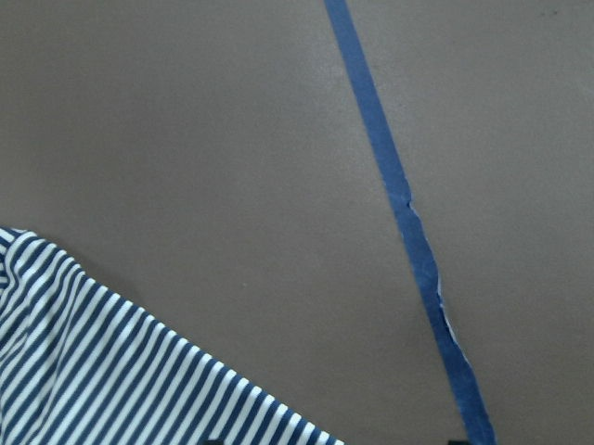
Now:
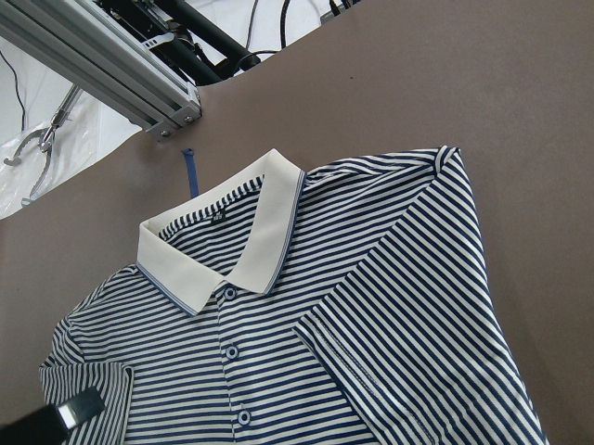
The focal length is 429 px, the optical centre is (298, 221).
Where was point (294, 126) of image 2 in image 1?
out of view
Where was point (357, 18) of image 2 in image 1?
out of view
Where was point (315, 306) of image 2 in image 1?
out of view
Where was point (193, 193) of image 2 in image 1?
out of view
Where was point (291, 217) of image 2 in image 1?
out of view
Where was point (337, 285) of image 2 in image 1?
out of view
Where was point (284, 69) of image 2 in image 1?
out of view
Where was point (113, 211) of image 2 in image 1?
out of view
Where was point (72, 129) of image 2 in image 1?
out of view
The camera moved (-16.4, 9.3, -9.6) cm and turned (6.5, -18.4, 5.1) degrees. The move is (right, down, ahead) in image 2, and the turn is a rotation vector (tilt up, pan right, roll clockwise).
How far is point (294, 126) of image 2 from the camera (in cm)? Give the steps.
Same point in image 1: out of view, so can't triangulate
Depth by eye ≈ 40.4 cm
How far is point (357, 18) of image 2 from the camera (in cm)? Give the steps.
Same point in image 1: out of view, so can't triangulate
Depth by eye ≈ 41.0 cm
